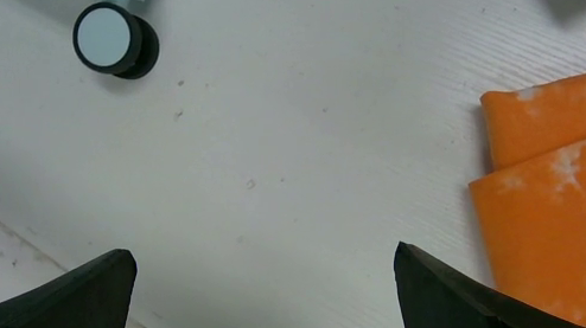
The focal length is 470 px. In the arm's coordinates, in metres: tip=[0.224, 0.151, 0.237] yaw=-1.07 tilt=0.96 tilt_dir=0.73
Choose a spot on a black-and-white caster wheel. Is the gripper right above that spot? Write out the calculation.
Black-and-white caster wheel: at (112, 39)
Going straight down, the gripper lands at: (364, 235)
Error right in the picture ≈ -0.185 m
Error up in the picture ≈ 0.156 m
Picture right, in the arm's axes = (cos(yaw), sin(yaw)) = (cos(-1.07), sin(-1.07)) = (0.480, -0.877)
Picture up, in the arm's axes = (-sin(yaw), cos(yaw)) = (0.877, 0.480)
Move = error right * picture right + error up * picture up = -0.185 * (0.480, -0.877) + 0.156 * (0.877, 0.480) = (0.048, 0.237) m
Goal = tip + move = (0.224, 0.151) + (0.048, 0.237) = (0.272, 0.388) m
Length of the move = sqrt(0.048^2 + 0.237^2) = 0.242 m
Lined up (within 0.02 m)? 0.242 >= 0.02, so no
